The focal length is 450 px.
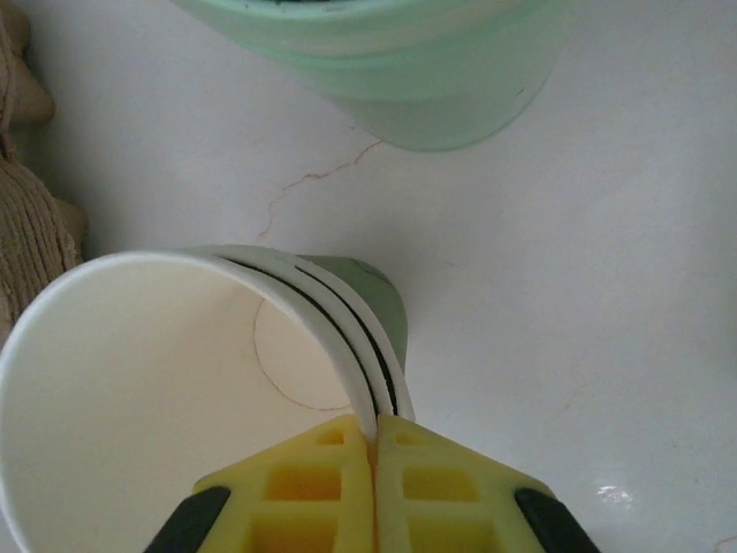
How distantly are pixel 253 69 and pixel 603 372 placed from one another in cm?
22.1

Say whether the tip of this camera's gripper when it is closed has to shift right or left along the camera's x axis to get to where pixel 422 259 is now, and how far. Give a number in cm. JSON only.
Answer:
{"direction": "right", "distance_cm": 2.5}

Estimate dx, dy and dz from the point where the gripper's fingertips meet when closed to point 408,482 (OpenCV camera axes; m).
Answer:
(0.005, -0.001, -0.023)

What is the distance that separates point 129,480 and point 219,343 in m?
0.050

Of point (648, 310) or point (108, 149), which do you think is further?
point (108, 149)

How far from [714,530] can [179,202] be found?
0.306m

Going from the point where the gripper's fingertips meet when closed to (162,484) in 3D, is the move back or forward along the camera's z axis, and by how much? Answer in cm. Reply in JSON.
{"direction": "forward", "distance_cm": 3.4}

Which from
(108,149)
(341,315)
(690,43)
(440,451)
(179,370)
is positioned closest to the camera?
(440,451)

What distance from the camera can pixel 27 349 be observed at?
95 mm

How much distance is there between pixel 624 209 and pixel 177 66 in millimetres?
226

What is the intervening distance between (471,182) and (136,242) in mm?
184

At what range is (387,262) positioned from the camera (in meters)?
0.222

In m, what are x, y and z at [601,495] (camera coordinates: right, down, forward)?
(0.113, 0.106, 0.216)

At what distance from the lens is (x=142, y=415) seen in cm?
12.9

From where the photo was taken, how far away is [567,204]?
0.200 meters

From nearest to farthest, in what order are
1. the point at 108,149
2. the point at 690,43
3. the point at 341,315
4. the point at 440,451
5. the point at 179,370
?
the point at 440,451 → the point at 341,315 → the point at 179,370 → the point at 690,43 → the point at 108,149

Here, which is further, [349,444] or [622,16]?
[622,16]

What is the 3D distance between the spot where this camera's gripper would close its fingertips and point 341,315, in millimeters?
27

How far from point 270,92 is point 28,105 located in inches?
4.86

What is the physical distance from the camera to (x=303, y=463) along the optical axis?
7.2cm

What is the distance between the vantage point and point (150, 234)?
0.249 meters

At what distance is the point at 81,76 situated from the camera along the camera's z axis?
0.798 ft

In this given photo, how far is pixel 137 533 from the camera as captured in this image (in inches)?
4.56

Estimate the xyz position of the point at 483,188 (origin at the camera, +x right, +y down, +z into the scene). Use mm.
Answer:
(53, -40, 207)

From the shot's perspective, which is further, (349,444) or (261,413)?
(261,413)

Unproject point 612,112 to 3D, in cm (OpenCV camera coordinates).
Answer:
(10.4, -7.0, 19.1)

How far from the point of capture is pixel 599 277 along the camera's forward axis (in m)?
0.202
